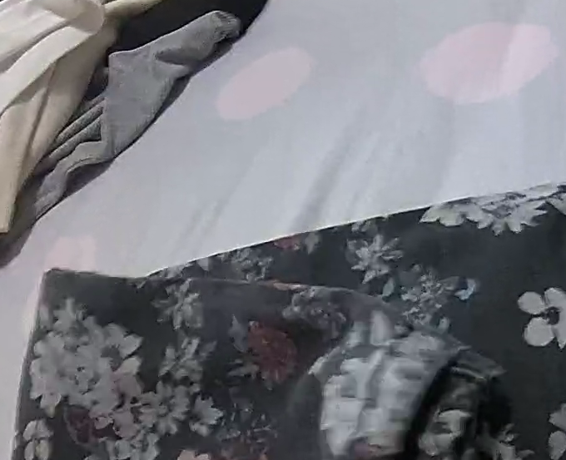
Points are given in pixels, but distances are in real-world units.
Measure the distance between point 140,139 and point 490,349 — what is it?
314 mm

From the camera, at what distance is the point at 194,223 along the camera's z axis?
30.9 cm

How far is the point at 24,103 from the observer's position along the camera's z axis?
43.6 cm

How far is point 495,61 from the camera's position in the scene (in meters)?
0.28

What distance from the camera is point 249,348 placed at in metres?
0.18

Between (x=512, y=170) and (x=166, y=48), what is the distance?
305 millimetres

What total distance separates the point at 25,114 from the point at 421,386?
15.51 inches

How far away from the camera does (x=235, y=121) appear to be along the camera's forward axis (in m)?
0.36

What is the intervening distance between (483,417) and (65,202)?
13.49 inches

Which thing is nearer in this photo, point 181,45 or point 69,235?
point 69,235

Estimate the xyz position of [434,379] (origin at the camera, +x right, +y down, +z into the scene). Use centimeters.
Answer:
(3.3, 3.3, 13.5)

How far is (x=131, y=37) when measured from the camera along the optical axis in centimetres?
47.2

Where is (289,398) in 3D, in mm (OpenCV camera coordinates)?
(1, 45, 167)

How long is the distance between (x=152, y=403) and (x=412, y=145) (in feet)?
0.48

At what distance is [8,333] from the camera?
34.6 centimetres

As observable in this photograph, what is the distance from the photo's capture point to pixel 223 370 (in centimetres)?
18.4

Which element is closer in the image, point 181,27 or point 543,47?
point 543,47

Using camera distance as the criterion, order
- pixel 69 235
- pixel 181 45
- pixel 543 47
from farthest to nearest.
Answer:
pixel 181 45, pixel 69 235, pixel 543 47

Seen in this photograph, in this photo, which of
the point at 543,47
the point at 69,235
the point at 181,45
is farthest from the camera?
the point at 181,45

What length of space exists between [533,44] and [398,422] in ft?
0.72

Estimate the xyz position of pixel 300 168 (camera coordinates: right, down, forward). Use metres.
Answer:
(0.008, -0.029, 0.294)

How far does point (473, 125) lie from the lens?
254 millimetres
